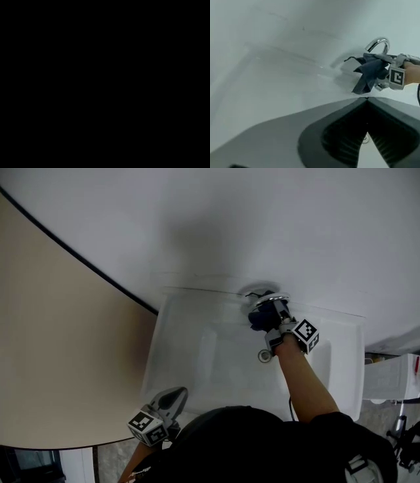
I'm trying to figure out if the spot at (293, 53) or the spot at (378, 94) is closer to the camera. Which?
the spot at (293, 53)
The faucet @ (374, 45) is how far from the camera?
~0.480 meters
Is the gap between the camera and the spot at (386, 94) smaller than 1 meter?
yes
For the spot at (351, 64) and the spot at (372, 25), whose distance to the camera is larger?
the spot at (351, 64)
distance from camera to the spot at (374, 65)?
~0.424 meters
